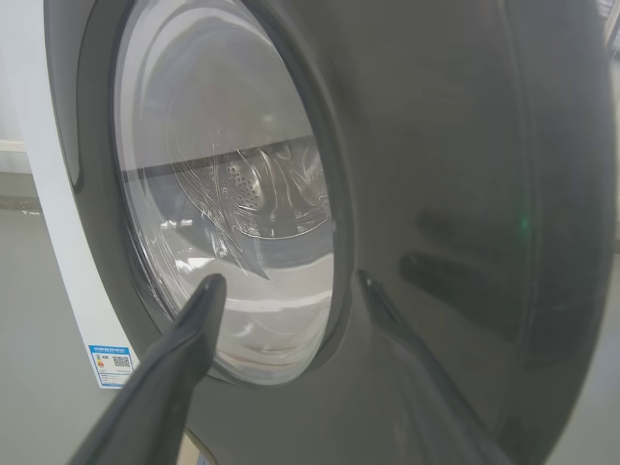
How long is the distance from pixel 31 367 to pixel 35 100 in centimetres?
53.8

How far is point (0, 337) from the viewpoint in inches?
24.48

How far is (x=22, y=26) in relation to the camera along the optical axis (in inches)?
11.17

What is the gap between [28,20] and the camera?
283 mm

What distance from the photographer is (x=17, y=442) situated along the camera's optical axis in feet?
1.503

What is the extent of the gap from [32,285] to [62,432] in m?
0.470

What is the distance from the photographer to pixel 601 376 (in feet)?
2.448

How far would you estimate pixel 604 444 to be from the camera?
58.6cm

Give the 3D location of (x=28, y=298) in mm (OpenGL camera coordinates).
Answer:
(-691, -162, -734)

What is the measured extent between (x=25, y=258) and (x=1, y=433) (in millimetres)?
575

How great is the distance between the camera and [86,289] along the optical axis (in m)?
0.433

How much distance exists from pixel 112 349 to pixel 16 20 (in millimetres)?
452

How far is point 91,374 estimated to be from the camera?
0.582 meters

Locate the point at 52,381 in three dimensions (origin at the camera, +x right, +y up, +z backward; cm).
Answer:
(-47.7, -27.7, -55.8)

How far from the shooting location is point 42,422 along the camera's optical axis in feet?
1.617

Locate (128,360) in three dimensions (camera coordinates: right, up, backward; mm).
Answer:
(-298, -211, -506)
